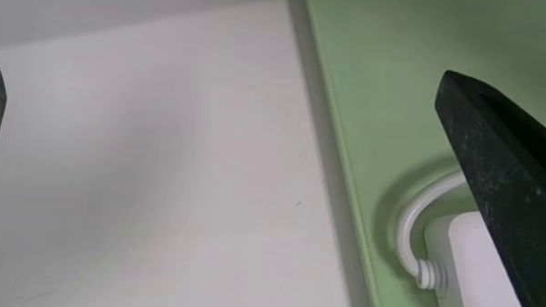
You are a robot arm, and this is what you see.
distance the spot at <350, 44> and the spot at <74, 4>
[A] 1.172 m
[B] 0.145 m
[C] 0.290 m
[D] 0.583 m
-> B
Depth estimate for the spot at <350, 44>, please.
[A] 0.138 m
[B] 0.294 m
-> B
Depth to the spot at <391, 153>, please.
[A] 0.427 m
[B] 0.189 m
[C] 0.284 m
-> C
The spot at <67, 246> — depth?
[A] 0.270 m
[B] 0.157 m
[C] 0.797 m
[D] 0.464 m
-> A
